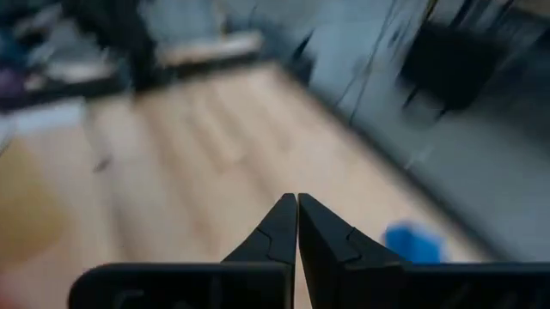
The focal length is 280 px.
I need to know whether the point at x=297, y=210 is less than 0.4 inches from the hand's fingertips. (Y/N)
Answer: N
